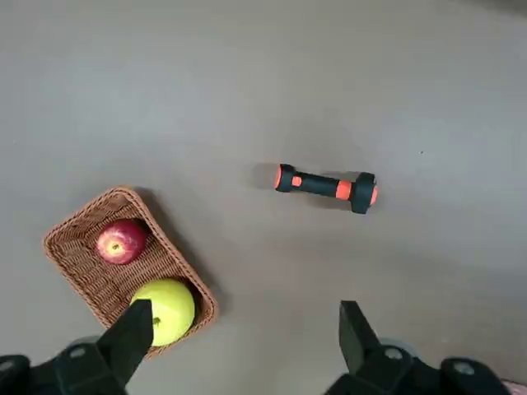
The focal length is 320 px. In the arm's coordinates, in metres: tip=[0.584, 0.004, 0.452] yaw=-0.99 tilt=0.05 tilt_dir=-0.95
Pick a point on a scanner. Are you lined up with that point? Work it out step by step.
Scanner: pixel (325, 185)
Spot straight below the gripper: (252, 199)
Gap right in the image ≈ 0.127 m
Gap up in the image ≈ 0.029 m
Image right, in the arm's axes = (cos(yaw), sin(yaw)) = (cos(-0.99), sin(-0.99)) = (0.549, -0.836)
Image up, in the arm's axes = (-sin(yaw), cos(yaw)) = (0.836, 0.549)
Move = gap right · image right + gap up · image up = 0.127 · (0.549, -0.836) + 0.029 · (0.836, 0.549) = (0.094, -0.090) m
Goal = tip + move = (0.584, 0.004) + (0.094, -0.090) = (0.678, -0.086) m
Distance to move = √(0.094² + (-0.090)²) = 0.130 m
Lined up (within 0.02 m)? 0.130 ≥ 0.02, so no
